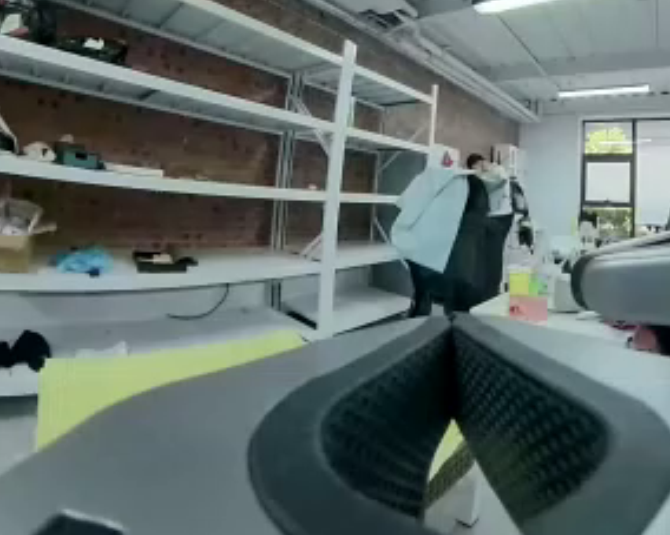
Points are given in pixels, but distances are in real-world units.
- dist the point at (x=324, y=251) to the point at (x=402, y=20): 200 centimetres.
- depth at the point at (x=355, y=243): 299 centimetres.
- viewer distance to the point at (x=324, y=251): 220 centimetres.
- direct distance the point at (x=355, y=243)–the point at (x=430, y=71): 221 centimetres.
- the point at (x=430, y=71) farther than the point at (x=402, y=20) by: 105 centimetres.
- depth reading for the point at (x=298, y=86): 243 centimetres.
- the point at (x=548, y=187) distance to camera: 522 centimetres.
